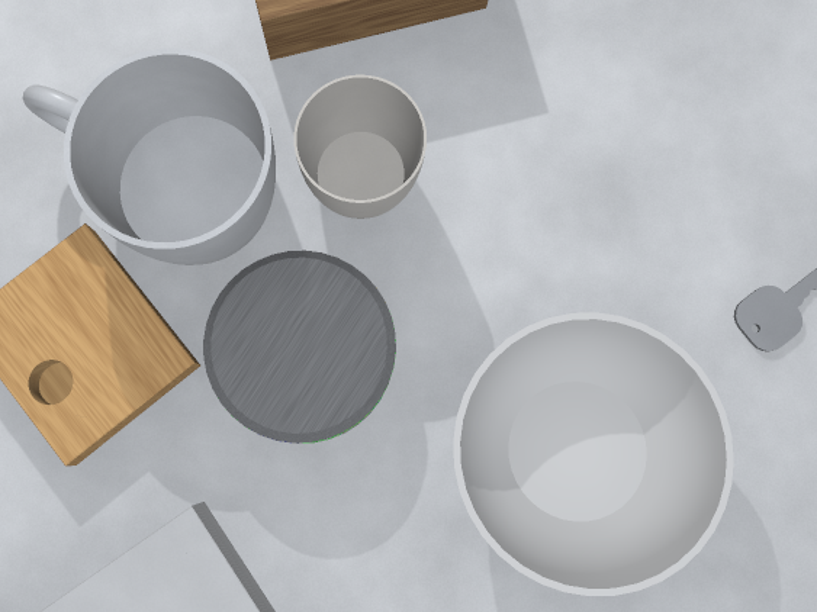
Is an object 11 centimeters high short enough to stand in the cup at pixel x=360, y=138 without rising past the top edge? No.
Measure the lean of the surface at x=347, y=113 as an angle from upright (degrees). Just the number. 9
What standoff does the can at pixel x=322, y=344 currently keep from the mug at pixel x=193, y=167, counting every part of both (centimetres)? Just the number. 1
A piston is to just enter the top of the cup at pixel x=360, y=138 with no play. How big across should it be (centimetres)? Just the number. 5
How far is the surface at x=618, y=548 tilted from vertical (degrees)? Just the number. 42
